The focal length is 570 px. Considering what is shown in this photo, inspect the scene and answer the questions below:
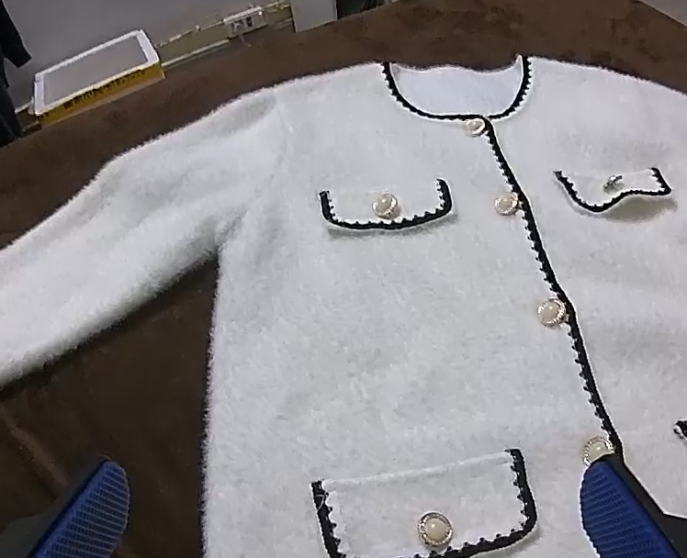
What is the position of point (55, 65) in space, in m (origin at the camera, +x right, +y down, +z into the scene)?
(-0.774, -0.584, 1.303)

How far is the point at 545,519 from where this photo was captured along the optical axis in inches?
11.69

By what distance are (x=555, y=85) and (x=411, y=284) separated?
0.309m

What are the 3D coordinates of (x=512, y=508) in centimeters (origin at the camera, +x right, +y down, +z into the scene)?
(10.1, 13.5, 30.4)

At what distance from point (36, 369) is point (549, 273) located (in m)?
0.406

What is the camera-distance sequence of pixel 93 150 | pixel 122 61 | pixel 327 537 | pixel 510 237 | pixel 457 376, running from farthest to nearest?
pixel 122 61
pixel 93 150
pixel 510 237
pixel 457 376
pixel 327 537

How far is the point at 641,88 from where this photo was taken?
21.14 inches

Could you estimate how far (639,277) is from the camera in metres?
0.395

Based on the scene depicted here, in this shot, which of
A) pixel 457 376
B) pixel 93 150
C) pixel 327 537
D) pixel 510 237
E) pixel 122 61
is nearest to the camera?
pixel 327 537

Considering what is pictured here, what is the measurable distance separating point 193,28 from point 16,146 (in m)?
1.044

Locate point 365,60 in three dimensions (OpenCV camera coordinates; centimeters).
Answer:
(2.5, -25.2, 61.3)

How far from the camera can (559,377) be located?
35.3cm

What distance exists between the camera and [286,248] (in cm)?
43.9

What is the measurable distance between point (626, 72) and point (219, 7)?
1.238 meters

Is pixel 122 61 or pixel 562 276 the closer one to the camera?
pixel 562 276

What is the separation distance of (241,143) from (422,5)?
1.184 ft

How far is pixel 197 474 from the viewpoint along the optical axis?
335 mm

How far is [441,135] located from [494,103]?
80 mm

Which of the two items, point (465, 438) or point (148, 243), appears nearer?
point (465, 438)

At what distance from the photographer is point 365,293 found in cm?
40.9

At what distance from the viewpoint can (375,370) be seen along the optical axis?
371 millimetres

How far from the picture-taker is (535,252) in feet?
1.376

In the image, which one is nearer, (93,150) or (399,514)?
(399,514)
